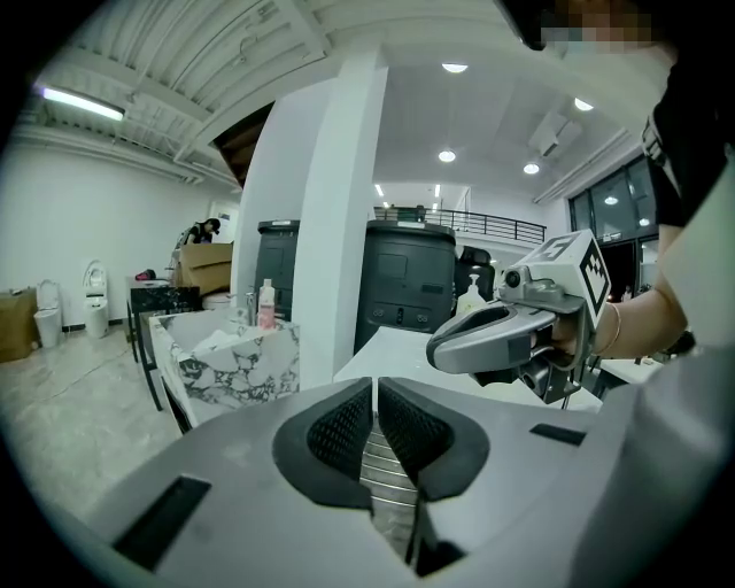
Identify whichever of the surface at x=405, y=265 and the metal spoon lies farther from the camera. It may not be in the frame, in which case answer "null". null
How far off is the pink bottle from whoever took this picture? It may not be in the frame, in which case answer "null". 63.5 centimetres.
